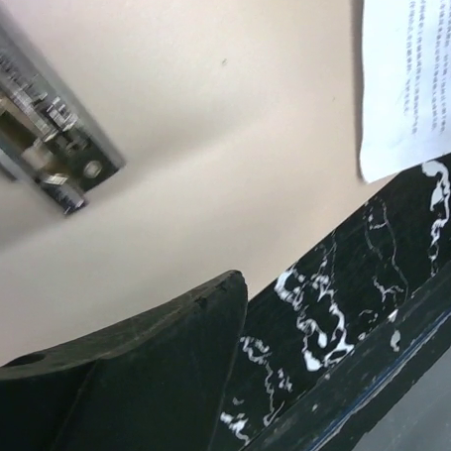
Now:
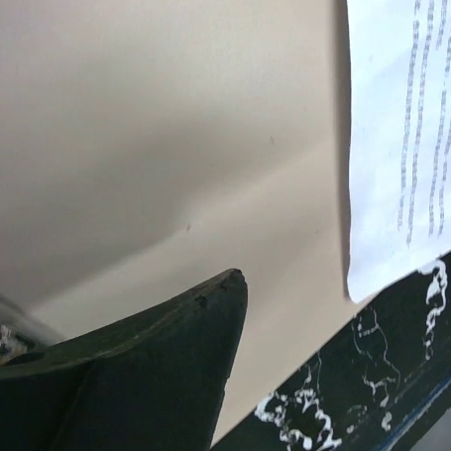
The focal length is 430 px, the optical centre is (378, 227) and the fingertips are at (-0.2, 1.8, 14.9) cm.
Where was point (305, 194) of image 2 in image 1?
[325, 48]
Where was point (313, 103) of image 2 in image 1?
out of view
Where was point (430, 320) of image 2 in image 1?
[435, 231]
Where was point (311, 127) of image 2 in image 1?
out of view
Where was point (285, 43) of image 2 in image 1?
out of view
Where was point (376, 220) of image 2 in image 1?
[385, 99]
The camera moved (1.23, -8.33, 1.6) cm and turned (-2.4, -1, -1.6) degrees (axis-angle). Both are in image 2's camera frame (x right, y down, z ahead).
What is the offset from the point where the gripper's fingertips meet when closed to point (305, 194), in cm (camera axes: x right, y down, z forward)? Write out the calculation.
Match in image 1: (325, 48)
Lens distortion: small
With the camera's turn undone = (325, 48) rotated by (2.4, 1, 1.6) degrees = (337, 26)
Shift in y = 26 - 194 = -168 px
Pixels from centre = 26 - 227 = -201 px
Depth = (focal length * move down - pixels from centre * move ahead) / shift = (430 * (-8.33) - (-201) * 1.6) / (-168) = (-3581.9 - (-321.6)) / (-168) = -3260.3 / (-168) = 19.4 cm
Right of the camera = (x - centre x) * depth / focal length = (305 - 378) * 19.4 / 430 = -3.3 cm
Down from the camera = (y - centre y) * depth / focal length = (194 - 227) * 19.4 / 430 = -1.5 cm
Offset = (right, down, depth) - fingertips = (-3.3, -1.5, 19.4) - (-0.2, 1.8, 14.9) = (-3.1, -3.3, 4.5) cm
If I closed now, would that point be between the fingertips? no
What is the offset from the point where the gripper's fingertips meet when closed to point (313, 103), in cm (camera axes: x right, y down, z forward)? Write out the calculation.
Match in image 1: out of view, so can't triangulate
Depth by eye: about 17.8 cm
Right of the camera = (x - centre x) * depth / focal length = (313 - 378) * 17.8 / 430 = -2.7 cm
Down from the camera = (y - centre y) * depth / focal length = (103 - 227) * 17.8 / 430 = -5.1 cm
Offset = (right, down, depth) - fingertips = (-2.7, -5.1, 17.8) - (-0.2, 1.8, 14.9) = (-2.5, -6.9, 2.9) cm
If I closed now, would that point be between the fingertips? no
